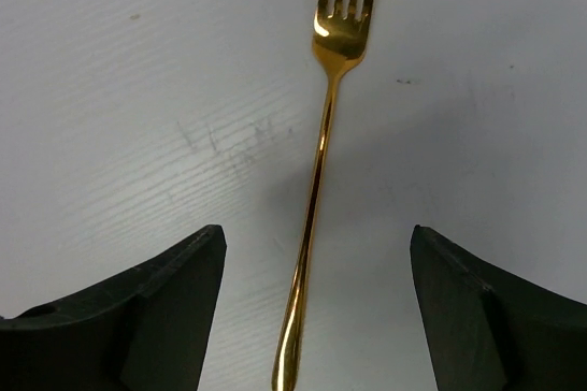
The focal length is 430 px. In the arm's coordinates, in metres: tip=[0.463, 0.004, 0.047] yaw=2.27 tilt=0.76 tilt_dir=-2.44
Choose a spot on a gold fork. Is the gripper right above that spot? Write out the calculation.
Gold fork: at (342, 29)
Spot straight below the gripper: (317, 213)
Gap right in the picture ≈ 0.011 m
Gap up in the picture ≈ 0.080 m
Picture right, in the arm's axes = (cos(yaw), sin(yaw)) = (cos(2.27), sin(2.27)) = (-0.644, 0.765)
Picture up, in the arm's axes = (-sin(yaw), cos(yaw)) = (-0.765, -0.644)
Move = gap right * picture right + gap up * picture up = 0.011 * (-0.644, 0.765) + 0.080 * (-0.765, -0.644) = (-0.068, -0.043) m
New position = tip + move = (0.463, 0.004) + (-0.068, -0.043) = (0.395, -0.039) m
Distance to move = sqrt((-0.068)^2 + (-0.043)^2) = 0.080 m
Lined up (within 0.02 m)? 0.080 >= 0.02, so no
